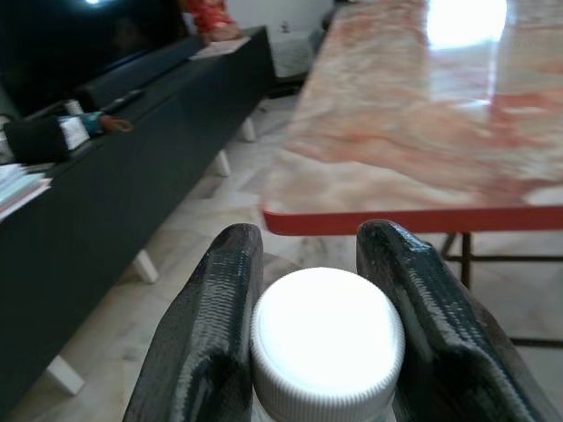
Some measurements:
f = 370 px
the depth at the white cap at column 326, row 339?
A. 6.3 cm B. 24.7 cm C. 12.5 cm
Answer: A
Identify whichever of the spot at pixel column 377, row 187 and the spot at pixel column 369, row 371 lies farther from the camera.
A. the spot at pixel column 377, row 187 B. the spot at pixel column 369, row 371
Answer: A
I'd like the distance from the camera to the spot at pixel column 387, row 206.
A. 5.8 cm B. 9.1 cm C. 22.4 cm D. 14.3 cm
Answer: C
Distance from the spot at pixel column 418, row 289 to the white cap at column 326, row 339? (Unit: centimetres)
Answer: 1.8 cm.
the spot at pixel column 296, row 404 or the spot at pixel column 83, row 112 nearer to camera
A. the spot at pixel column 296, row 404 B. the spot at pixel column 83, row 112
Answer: A
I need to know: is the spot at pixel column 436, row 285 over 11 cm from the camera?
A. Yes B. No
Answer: B
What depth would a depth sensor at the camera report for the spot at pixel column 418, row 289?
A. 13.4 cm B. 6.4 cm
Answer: B
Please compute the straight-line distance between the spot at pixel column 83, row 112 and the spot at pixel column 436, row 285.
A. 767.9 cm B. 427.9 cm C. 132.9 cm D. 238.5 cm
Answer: C
